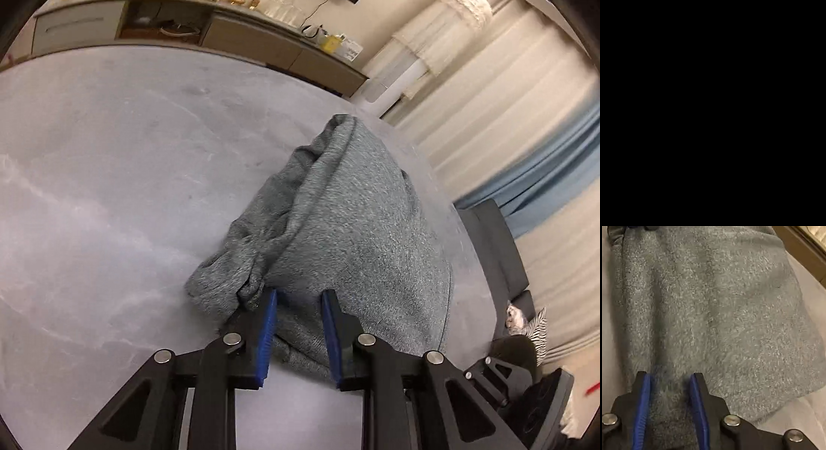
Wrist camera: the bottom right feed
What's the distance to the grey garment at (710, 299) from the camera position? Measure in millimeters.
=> About 143 millimeters
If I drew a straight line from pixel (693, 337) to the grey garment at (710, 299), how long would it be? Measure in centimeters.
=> About 3.0 centimeters
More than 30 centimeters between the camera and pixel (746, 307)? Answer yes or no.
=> No
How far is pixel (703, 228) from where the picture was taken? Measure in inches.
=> About 6.3 inches
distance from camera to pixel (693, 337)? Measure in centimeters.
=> About 12.9 centimeters
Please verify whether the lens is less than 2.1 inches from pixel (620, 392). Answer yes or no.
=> No
